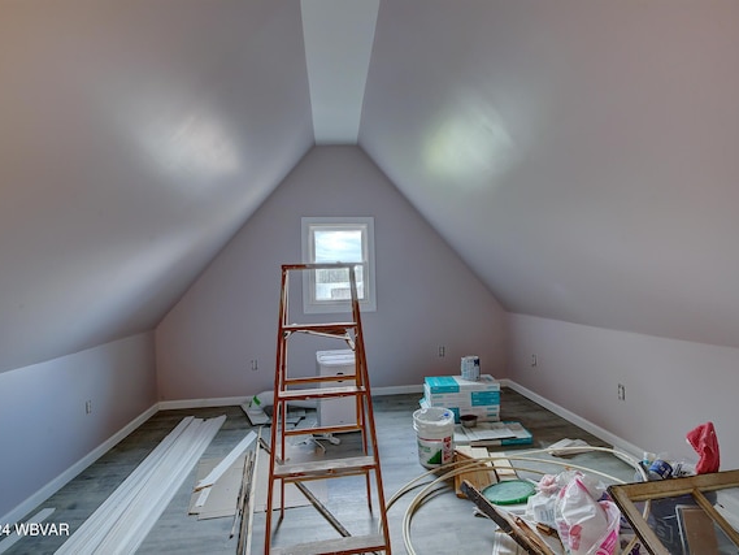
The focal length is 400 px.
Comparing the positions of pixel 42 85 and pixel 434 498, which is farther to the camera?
pixel 434 498

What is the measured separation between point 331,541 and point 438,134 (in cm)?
237

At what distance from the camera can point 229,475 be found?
2.74 meters

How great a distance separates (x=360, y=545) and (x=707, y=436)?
61.4 inches

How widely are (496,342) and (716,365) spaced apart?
2559mm

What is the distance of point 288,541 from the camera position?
204 cm

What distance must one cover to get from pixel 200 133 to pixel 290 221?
90.8 inches

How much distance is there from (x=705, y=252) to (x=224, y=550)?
2622 mm

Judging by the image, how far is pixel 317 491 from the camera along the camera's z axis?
8.28 ft

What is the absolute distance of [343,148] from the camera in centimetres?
450

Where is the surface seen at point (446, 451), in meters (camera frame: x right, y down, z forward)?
(0.54, 1.23, 2.77)

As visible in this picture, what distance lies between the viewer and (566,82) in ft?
4.96

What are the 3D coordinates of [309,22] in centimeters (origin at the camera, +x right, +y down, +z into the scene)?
(-33, -140, 218)

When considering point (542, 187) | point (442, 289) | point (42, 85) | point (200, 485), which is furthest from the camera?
point (442, 289)

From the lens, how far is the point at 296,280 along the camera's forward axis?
4378 mm

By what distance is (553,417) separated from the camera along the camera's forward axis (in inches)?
141

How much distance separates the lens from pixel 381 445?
3.17 metres

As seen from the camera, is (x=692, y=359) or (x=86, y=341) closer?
(x=692, y=359)

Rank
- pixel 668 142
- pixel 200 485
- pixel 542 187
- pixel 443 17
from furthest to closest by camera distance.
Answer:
1. pixel 200 485
2. pixel 542 187
3. pixel 443 17
4. pixel 668 142

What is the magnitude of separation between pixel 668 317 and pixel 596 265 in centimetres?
50

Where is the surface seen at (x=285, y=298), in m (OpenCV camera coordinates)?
(-0.47, 0.12, 2.24)

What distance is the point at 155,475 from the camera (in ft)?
9.09

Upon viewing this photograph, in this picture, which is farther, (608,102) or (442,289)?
(442,289)
